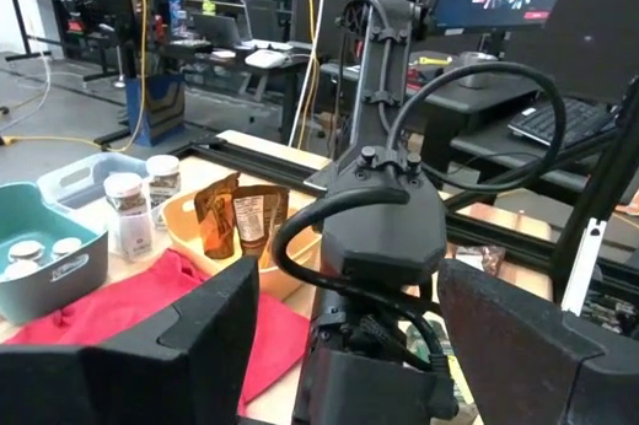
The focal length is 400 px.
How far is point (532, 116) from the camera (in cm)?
97.7
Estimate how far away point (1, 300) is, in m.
0.417
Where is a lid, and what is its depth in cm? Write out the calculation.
Location: (123, 183)
Endpoints: (103, 185), (140, 185)
Span in pixels = 140 − 103 = 37 px
Real span ≈ 4.8 cm
Depth = focal length × real span / span in pixels = 400 × 4.8 / 37 = 51.9 cm
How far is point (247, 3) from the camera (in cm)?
277.2
